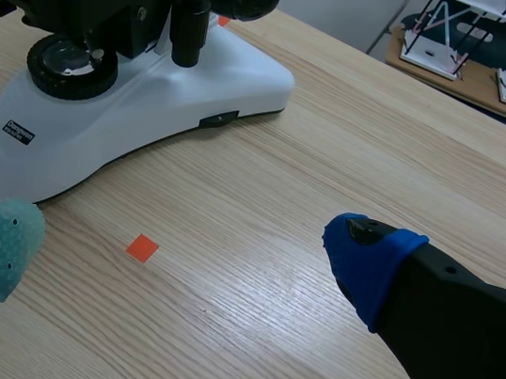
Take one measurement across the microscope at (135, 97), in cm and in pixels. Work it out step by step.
Actual size ≈ 25.5 cm
Edges: (0, 97), (288, 97)
Size in the image = 288 − 0 = 288 px
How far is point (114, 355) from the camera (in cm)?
25.5
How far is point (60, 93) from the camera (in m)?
0.260
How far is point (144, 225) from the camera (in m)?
0.306
